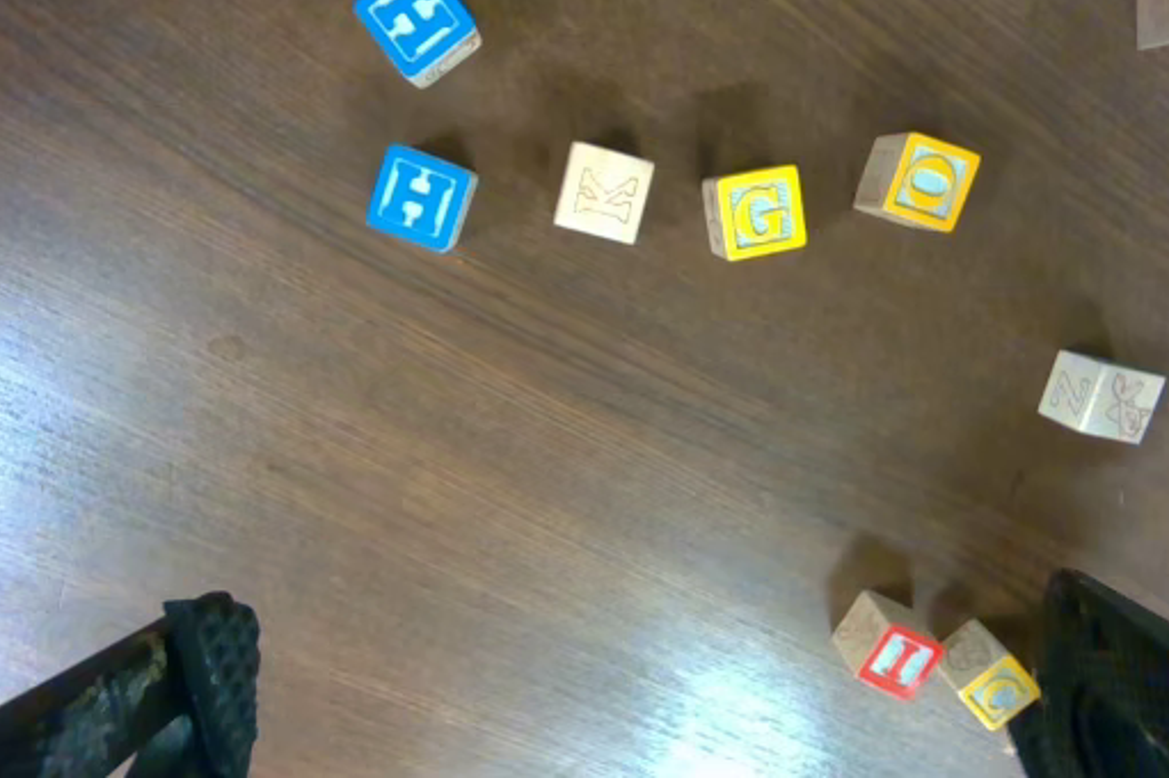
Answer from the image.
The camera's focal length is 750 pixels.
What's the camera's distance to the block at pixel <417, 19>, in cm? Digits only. 24.9
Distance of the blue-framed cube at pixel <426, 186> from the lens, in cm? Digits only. 26.2
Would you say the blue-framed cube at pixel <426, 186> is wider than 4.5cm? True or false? false
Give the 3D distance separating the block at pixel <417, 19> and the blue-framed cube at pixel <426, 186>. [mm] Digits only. 55
